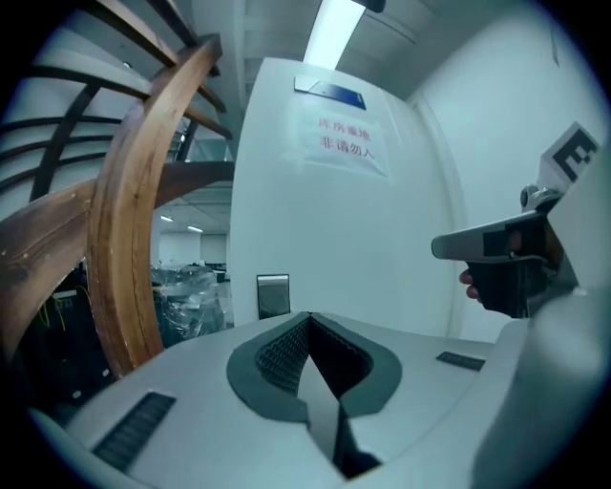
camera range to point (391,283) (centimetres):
38
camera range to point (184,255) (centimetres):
279
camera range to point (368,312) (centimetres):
35
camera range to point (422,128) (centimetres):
53
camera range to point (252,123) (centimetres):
30
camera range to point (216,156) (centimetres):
234
